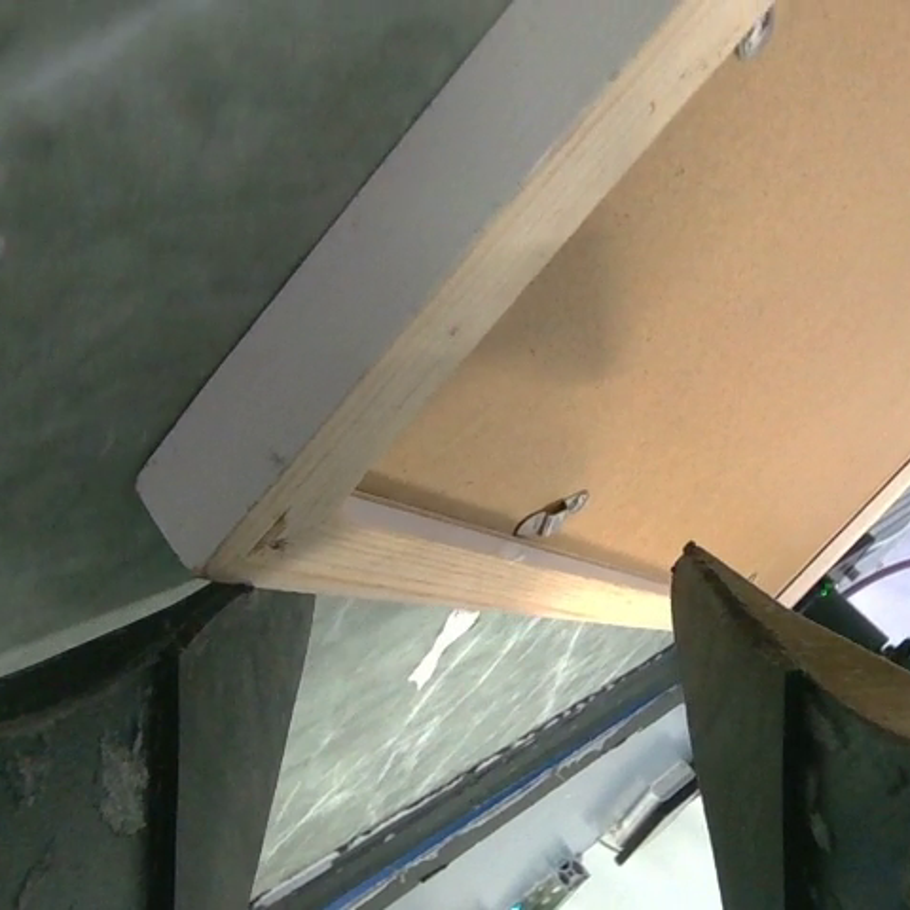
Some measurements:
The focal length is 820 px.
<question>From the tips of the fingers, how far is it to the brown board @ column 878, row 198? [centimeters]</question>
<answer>13.6 cm</answer>
